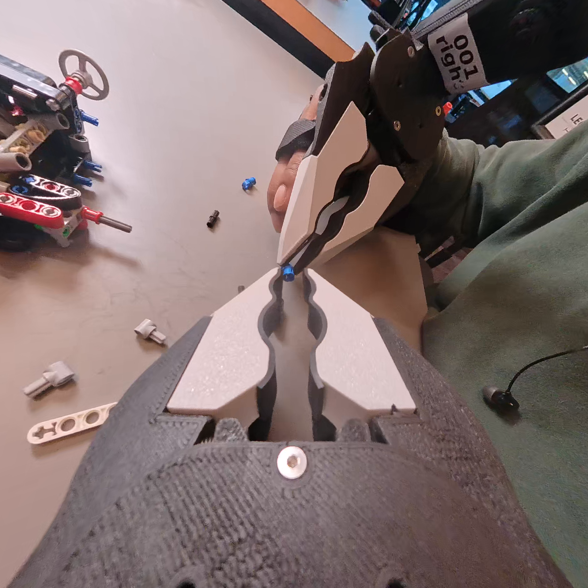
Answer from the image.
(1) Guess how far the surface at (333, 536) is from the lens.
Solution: About 41 mm from the camera.
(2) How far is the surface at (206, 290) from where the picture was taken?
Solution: 167 mm or so.
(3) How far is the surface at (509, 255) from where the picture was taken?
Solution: Somewhere near 215 mm.
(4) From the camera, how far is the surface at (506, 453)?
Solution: That's 161 mm.
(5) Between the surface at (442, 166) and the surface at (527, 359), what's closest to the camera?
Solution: The surface at (527, 359) is nearer.
